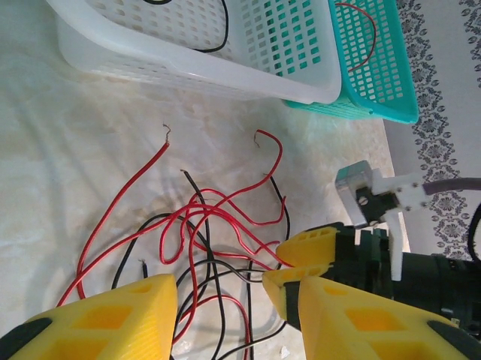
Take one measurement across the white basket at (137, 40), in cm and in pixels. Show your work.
True size ≈ 24.5 cm
Edges: (61, 51), (336, 51)
Size in pixels = 336 - 61 = 275 px
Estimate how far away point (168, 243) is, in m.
0.252
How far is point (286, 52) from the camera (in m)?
0.322
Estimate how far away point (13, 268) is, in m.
0.179
